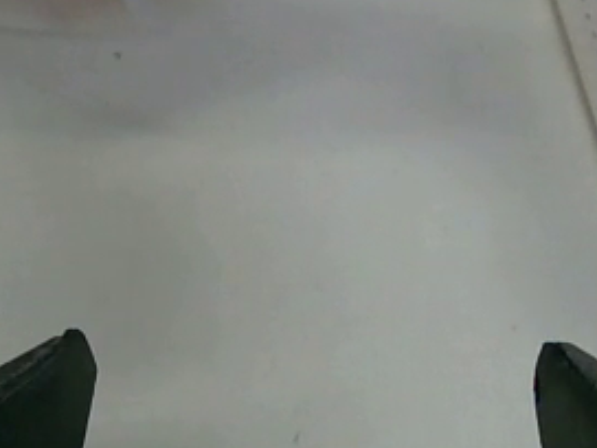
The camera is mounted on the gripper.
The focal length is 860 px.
Q: Of the spot at pixel (x=299, y=269) and the spot at pixel (x=25, y=297), which is a longer way from the camera?
A: the spot at pixel (x=299, y=269)
Q: Of the spot at pixel (x=306, y=99) and the spot at pixel (x=560, y=413), which is a longer way from the camera?
A: the spot at pixel (x=306, y=99)
Q: Of the spot at pixel (x=516, y=433) and the spot at pixel (x=93, y=334), which is a longer way from the camera?
A: the spot at pixel (x=516, y=433)
Q: does the spot at pixel (x=418, y=244) exceed 900 millimeters in distance from the camera
A: no
